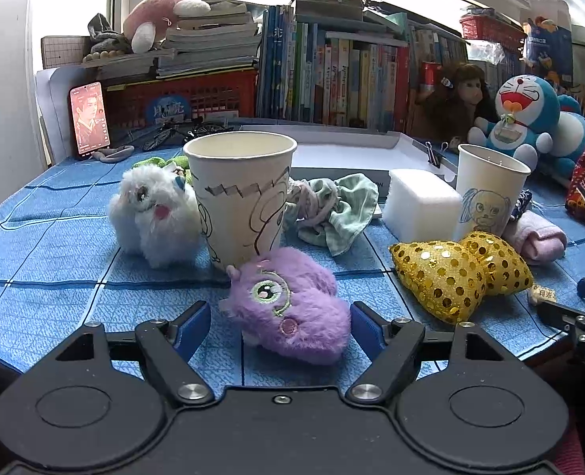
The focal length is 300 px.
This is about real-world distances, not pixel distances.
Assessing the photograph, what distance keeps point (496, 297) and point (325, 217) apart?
15.8 centimetres

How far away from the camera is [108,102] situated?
50.8 centimetres

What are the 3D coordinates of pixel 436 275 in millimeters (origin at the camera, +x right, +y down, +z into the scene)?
(94, 25, 177)

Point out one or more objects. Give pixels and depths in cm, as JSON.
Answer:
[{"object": "tabletop", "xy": [46, 270], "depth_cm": 19.3}]

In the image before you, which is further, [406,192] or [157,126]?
[157,126]

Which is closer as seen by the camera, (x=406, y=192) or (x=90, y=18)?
(x=406, y=192)

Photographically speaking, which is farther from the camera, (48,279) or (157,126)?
(157,126)

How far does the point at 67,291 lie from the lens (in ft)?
0.58

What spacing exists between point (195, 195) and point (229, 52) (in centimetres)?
45.5

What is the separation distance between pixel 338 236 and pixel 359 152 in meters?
0.30

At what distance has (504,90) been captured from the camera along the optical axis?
0.47 metres

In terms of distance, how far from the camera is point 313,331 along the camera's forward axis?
0.14m

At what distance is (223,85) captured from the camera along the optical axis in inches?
21.35

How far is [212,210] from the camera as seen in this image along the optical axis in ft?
0.59

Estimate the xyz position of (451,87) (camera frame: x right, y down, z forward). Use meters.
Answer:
(0.364, -0.339, 0.540)

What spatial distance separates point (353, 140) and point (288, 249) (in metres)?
0.40

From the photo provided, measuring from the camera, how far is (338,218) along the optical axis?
22.6 centimetres

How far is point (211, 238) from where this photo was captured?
0.648 feet
